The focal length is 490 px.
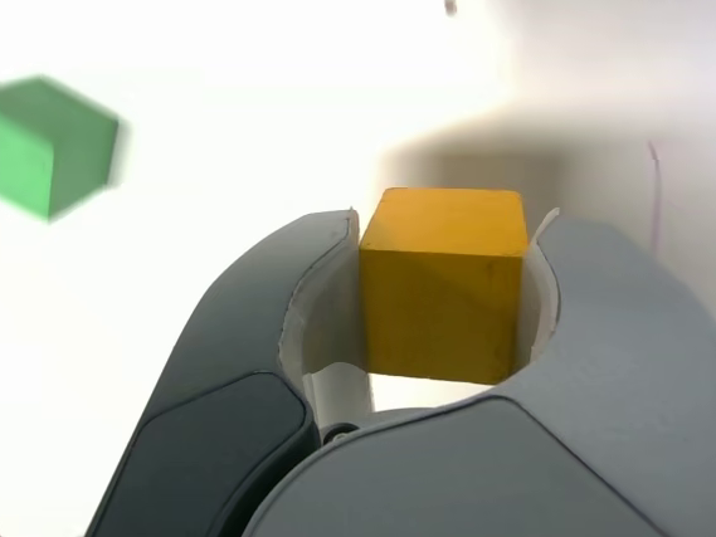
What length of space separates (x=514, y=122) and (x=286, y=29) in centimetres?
9.4

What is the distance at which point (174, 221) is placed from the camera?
0.244 m

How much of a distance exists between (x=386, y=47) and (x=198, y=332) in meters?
0.139

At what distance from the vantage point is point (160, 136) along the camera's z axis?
0.722ft

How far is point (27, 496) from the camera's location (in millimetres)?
440

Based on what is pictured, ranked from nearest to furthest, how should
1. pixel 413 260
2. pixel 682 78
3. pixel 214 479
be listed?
pixel 214 479 → pixel 413 260 → pixel 682 78

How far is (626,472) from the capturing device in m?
0.054

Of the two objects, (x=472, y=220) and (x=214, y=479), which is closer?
(x=214, y=479)

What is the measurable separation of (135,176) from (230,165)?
2.04 inches

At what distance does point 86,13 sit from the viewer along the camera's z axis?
0.645ft

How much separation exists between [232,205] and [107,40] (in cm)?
8.5

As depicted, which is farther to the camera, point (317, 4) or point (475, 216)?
point (317, 4)

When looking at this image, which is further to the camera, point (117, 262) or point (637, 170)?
point (117, 262)

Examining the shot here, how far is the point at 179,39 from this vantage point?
0.195m

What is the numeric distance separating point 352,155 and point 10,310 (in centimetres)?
24.9

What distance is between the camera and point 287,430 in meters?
0.067

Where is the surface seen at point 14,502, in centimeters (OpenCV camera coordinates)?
(-31.5, 21.5, 45.1)

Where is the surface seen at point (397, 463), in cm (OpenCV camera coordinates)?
(0.5, 2.3, 5.8)

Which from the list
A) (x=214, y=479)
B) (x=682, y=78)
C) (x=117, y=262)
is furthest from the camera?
(x=117, y=262)

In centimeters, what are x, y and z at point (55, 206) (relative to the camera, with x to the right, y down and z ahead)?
(-12.9, -2.6, 20.9)

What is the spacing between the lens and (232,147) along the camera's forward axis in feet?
0.708

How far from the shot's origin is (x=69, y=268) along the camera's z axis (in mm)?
277
